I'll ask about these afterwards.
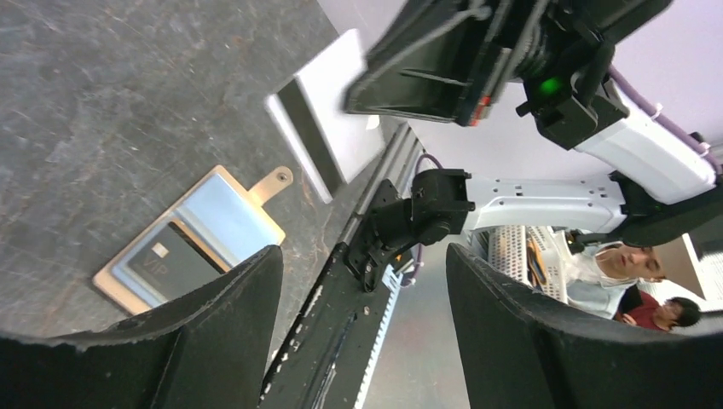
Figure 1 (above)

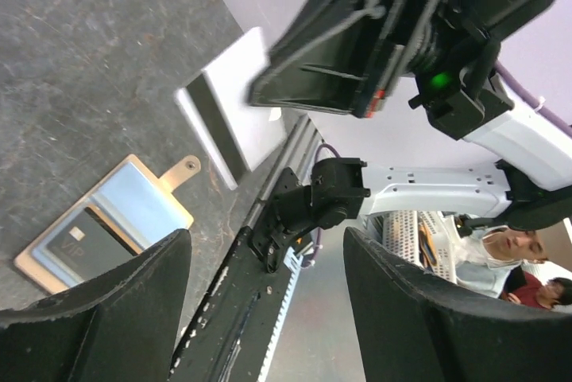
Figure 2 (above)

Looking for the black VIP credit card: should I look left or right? left
